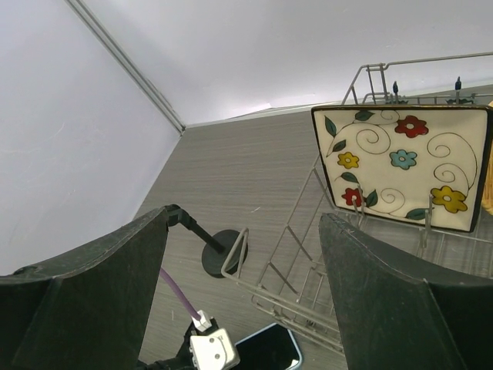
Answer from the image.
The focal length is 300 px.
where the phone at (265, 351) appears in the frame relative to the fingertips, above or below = below
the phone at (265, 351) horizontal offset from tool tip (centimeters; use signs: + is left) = -3
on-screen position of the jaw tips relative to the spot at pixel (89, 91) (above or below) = below
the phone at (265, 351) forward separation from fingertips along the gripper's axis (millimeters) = 27
